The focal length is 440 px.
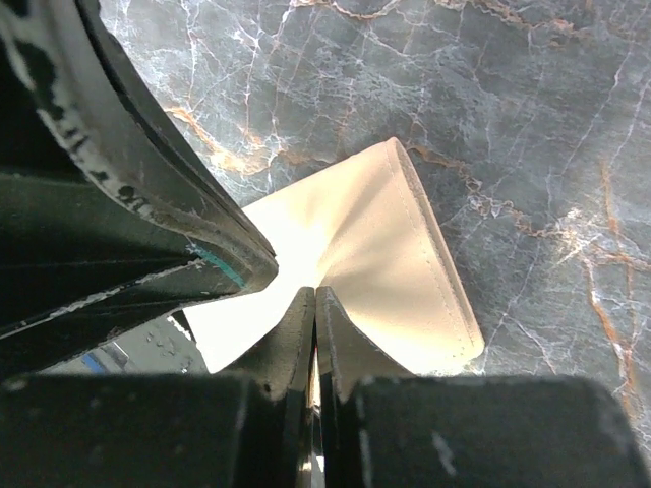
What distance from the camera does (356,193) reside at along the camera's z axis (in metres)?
0.15

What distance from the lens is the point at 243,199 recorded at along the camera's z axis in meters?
0.18

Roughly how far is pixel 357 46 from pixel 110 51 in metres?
0.10

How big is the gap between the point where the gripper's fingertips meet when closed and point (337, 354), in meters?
0.06

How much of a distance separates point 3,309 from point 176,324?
13.3 centimetres

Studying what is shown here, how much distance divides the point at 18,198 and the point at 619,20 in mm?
146

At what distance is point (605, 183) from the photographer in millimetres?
127

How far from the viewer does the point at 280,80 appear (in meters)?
0.16

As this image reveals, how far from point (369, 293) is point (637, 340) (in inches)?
3.27

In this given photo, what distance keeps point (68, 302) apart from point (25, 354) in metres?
0.02

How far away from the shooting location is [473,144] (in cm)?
13.9

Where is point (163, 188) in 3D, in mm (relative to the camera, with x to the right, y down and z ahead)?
(-26, -9, 70)

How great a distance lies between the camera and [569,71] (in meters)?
0.12

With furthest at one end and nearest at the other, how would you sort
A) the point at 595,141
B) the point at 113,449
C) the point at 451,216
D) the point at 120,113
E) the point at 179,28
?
the point at 179,28, the point at 451,216, the point at 595,141, the point at 120,113, the point at 113,449

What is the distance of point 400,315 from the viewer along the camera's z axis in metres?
0.15

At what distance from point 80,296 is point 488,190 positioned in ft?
0.39

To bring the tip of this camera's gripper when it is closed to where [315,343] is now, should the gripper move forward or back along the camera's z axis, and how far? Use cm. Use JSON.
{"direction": "back", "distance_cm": 5.1}

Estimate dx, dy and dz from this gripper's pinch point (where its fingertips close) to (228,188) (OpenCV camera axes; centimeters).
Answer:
(-3.7, -4.0, 3.0)

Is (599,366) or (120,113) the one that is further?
(599,366)

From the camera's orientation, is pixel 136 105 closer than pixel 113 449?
No

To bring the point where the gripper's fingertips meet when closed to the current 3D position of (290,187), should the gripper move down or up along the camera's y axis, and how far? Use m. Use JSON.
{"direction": "up", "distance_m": 0.039}

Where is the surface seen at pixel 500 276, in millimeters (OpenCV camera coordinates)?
(57, 10, 144)

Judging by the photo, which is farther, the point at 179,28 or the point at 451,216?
the point at 179,28

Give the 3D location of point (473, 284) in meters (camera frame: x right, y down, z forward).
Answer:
(0.050, 0.013, 0.148)

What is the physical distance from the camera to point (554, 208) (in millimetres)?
134

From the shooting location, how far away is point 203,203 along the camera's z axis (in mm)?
87

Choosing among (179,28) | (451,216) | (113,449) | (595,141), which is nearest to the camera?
(113,449)
